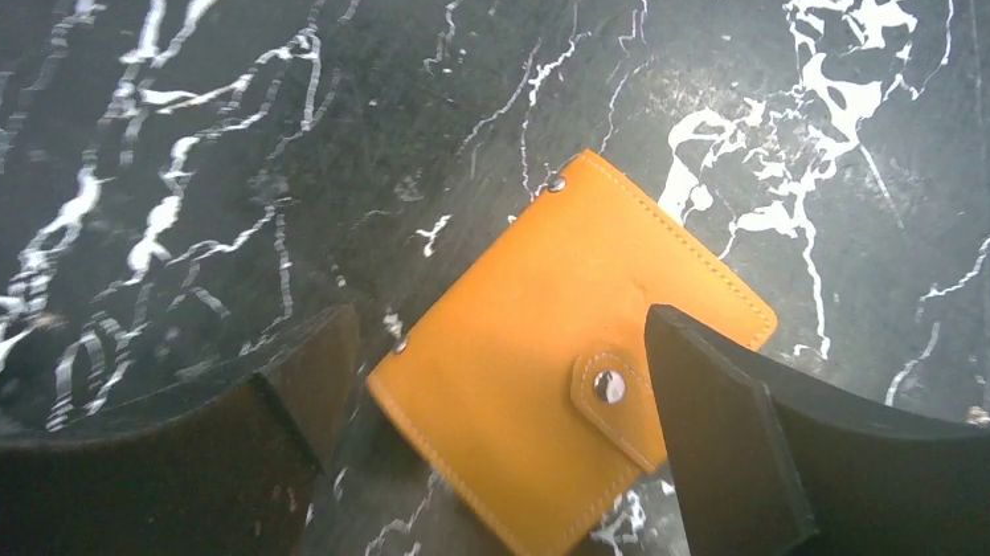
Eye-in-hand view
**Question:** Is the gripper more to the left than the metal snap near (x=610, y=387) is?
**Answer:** yes

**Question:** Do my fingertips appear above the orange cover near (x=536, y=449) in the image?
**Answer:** yes

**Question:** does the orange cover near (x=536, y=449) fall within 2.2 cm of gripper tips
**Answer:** no

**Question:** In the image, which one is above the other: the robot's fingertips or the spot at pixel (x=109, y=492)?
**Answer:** the robot's fingertips

